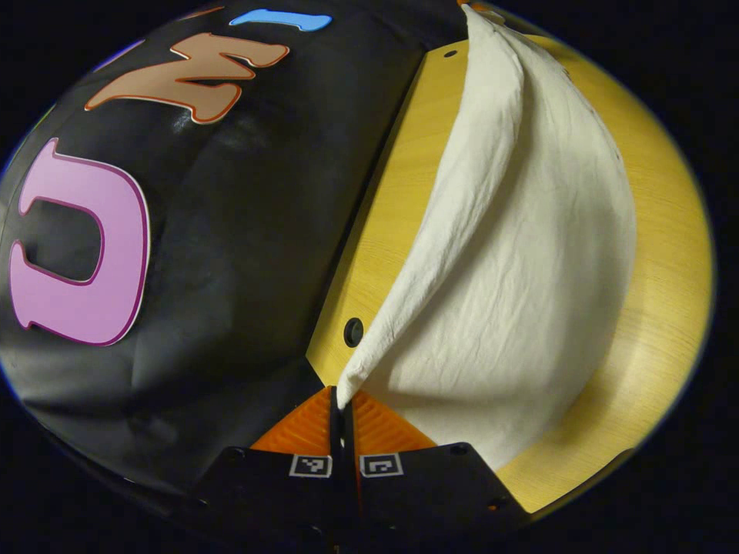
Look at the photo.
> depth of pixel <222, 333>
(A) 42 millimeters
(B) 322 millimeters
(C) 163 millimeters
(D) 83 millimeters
(B)
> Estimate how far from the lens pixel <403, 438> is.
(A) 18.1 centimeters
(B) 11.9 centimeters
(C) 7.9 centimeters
(C)
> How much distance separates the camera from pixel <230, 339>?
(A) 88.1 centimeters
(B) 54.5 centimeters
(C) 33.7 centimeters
(C)
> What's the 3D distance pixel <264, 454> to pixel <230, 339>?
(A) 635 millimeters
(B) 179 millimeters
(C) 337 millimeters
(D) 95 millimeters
(C)
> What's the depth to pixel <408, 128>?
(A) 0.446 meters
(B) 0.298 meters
(A)
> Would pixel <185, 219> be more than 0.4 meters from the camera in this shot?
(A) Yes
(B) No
(B)
